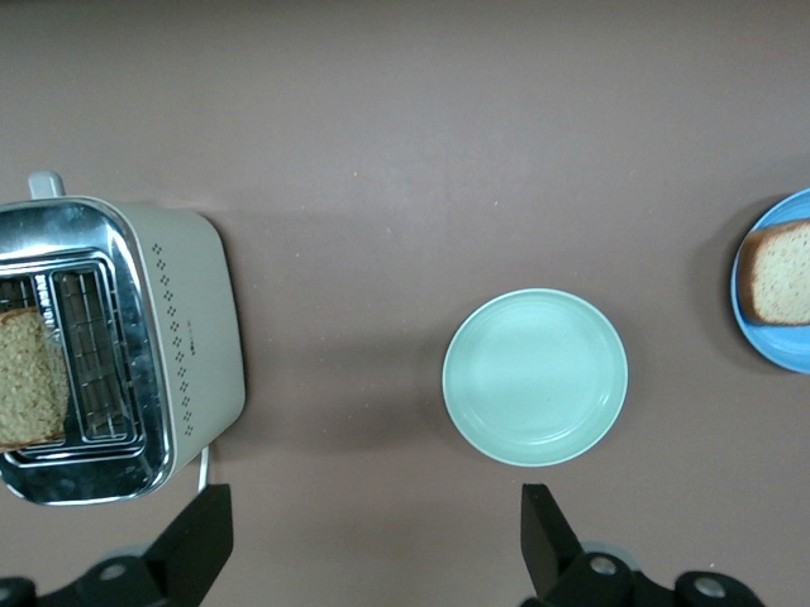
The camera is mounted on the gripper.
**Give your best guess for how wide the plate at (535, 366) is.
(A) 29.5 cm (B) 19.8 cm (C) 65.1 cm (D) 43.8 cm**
B

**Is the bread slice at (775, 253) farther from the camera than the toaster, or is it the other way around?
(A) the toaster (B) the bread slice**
B

